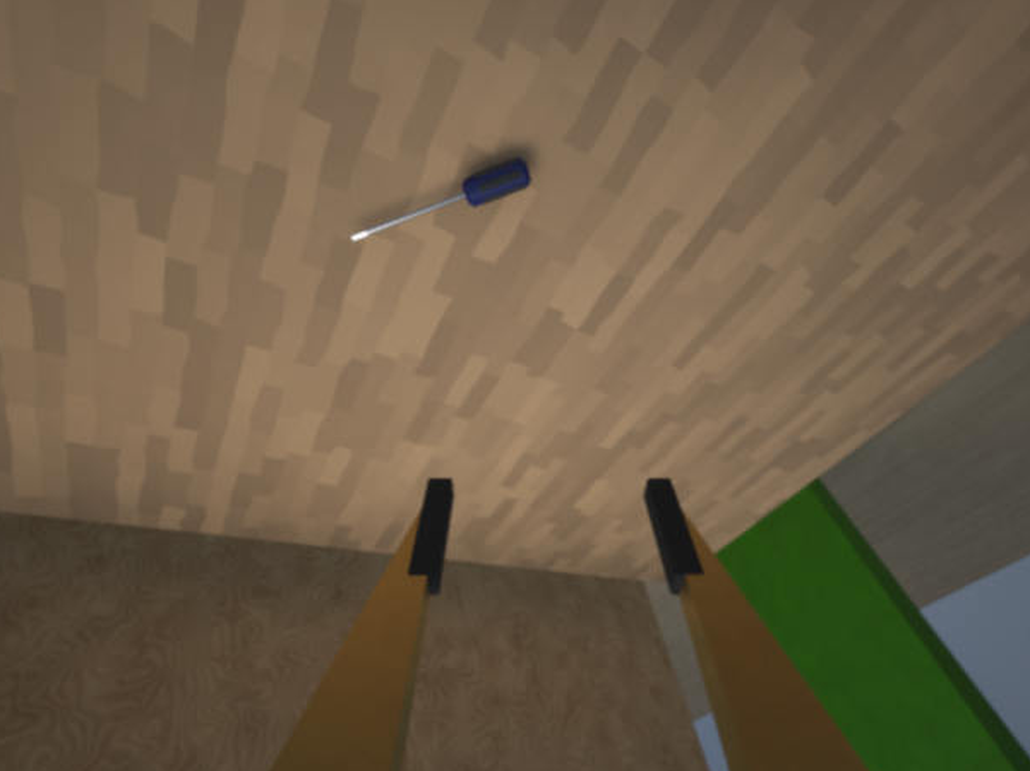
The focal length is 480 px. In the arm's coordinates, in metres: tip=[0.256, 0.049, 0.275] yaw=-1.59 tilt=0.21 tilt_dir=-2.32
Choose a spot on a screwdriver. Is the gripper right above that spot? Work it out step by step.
Screwdriver: pixel (473, 191)
Where the gripper would land: (484, 213)
Offset right in the picture ≈ -0.006 m
Offset up in the picture ≈ 0.022 m
Picture right, in the arm's axes = (cos(yaw), sin(yaw)) = (cos(-1.59), sin(-1.59)) = (-0.019, -1.000)
Picture up, in the arm's axes = (-sin(yaw), cos(yaw)) = (1.000, -0.019)
Move = offset right * picture right + offset up * picture up = -0.006 * (-0.019, -1.000) + 0.022 * (1.000, -0.019) = (0.022, 0.006) m
Target = tip + move = (0.256, 0.049) + (0.022, 0.006) = (0.278, 0.055) m
Distance to move = sqrt(0.022^2 + 0.006^2) = 0.023 m
Lined up (within 0.02 m)? 0.023 >= 0.02, so no
